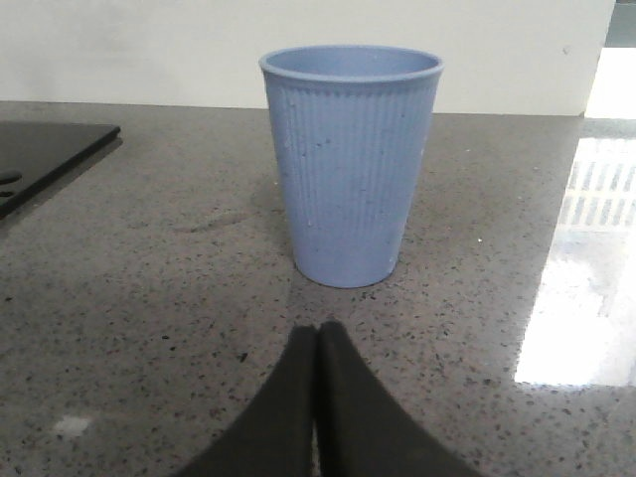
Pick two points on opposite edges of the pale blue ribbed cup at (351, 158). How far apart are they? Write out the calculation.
Real span: about 12.6 cm
Endpoints: (351, 46), (351, 287)
Span in pixels = 287 - 46 = 241 px
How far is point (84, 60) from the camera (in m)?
0.540
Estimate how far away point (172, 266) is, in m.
0.269
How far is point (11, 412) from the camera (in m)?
0.182
